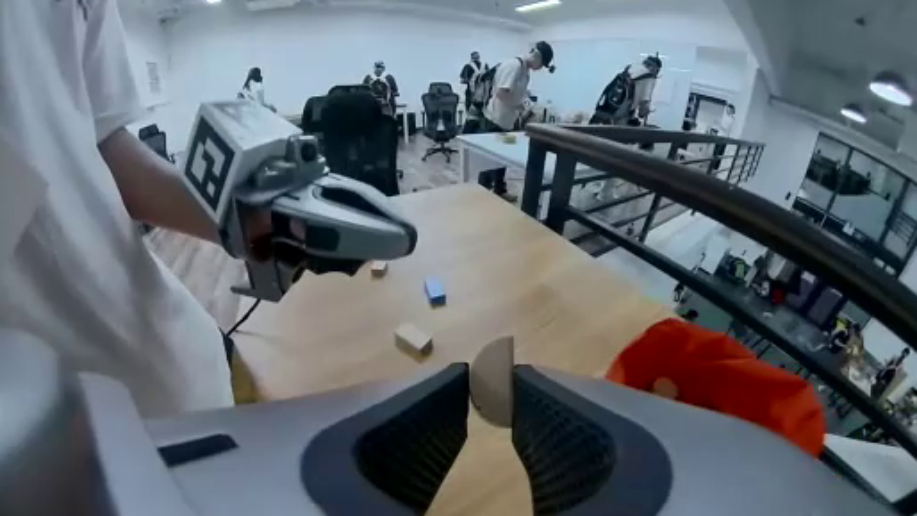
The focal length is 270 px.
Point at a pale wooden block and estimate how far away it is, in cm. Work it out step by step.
Location: (489, 381)
Endpoints: (491, 341), (491, 424)
Size in the image = 424 - 341 = 83 px
Real size ~ 3.1 cm
Depth = focal length * real size / size in the image = 270 * 3.1 / 83 = 10.1 cm
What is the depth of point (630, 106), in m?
2.254
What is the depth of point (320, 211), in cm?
17.2
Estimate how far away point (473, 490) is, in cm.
25.1
